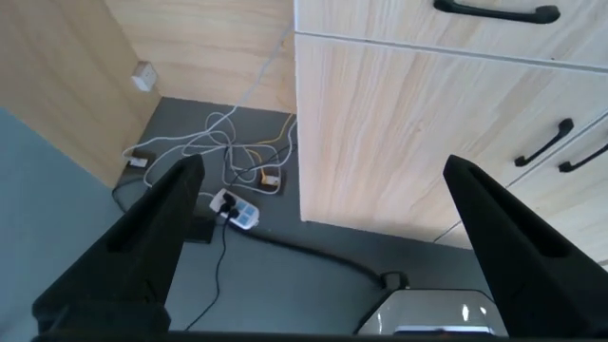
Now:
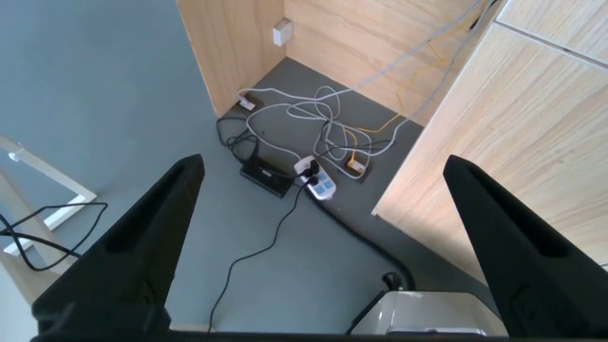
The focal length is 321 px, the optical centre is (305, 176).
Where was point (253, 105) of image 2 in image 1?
[145, 161]
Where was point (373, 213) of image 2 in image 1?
[303, 220]
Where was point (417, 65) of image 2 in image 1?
[285, 65]
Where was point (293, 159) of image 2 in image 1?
[205, 199]
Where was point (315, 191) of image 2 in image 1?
[240, 222]
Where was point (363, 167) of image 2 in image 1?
[277, 179]
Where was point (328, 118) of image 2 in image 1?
[226, 144]
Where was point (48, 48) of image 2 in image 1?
out of view
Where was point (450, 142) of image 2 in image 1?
[326, 143]
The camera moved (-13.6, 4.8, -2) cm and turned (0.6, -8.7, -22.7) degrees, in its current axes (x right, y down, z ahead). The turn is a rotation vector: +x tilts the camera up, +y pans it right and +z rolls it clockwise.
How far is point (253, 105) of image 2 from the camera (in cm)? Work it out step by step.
Match in image 1: (145, 161)
Lens distortion: small
With the camera's turn undone = (145, 161) rotated by (-0.6, 8.7, 22.7) degrees = (217, 117)
Shift in x = 217 - 253 = -36 px
Pixels from centre = 217 - 305 = -88 px
Depth = (focal length · move right - pixels from centre · move ahead) / shift = (321 · (-13.6) - (-88) · (-2)) / (-36) = (-4365.6 - 176) / (-36) = -4541.6 / (-36) = 126.2 cm
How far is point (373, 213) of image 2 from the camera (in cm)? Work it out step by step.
Match in image 1: (303, 220)
Lens distortion: small
With the camera's turn undone = (303, 220) rotated by (-0.6, 8.7, 22.7) degrees = (333, 229)
Shift in x = 333 - 373 = -40 px
Pixels from centre = 333 - 305 = 28 px
Depth = (focal length · move right - pixels from centre · move ahead) / shift = (321 · (-13.6) - 28 · (-2)) / (-40) = (-4365.6 - (-56)) / (-40) = -4309.6 / (-40) = 107.7 cm
